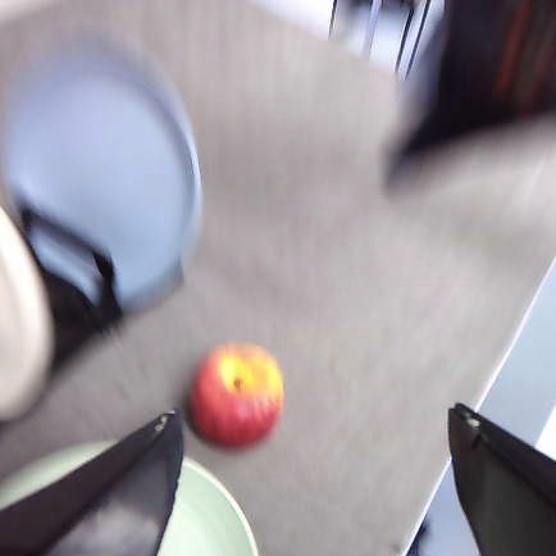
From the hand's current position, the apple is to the left.
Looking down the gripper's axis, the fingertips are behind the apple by 0.263 m.
